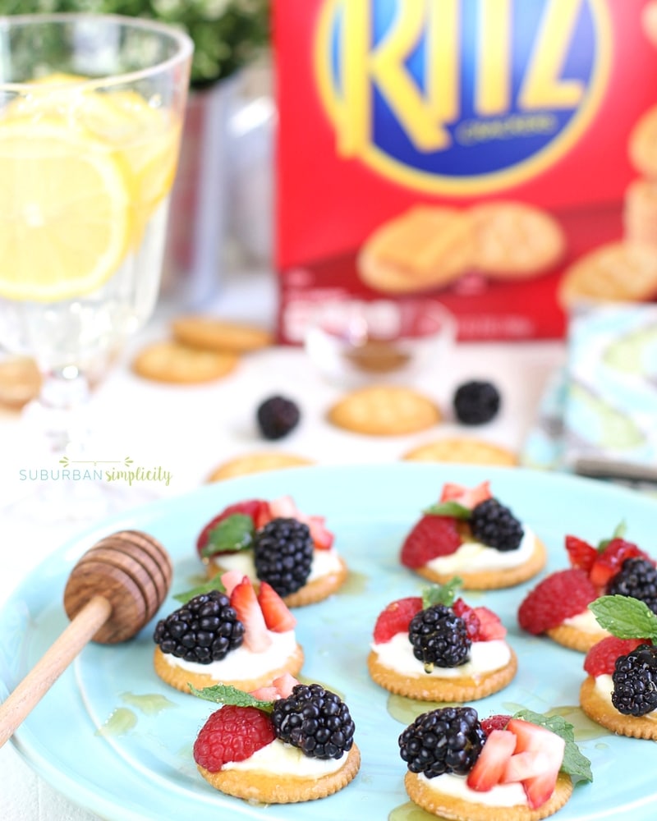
**From the camera, how far is the small glass bowl?**
About 862 millimeters

**From where this photo was taken, how far away is the round cracker near (283, 783)?**
About 529 millimeters

**How far apart are the round cracker near (283, 783) and the blackberry near (201, 629) in real space, point to point?**
About 68 millimeters

**Tell me the distance from the viewpoint to the blackberry near (201, 629).**
About 580 millimeters

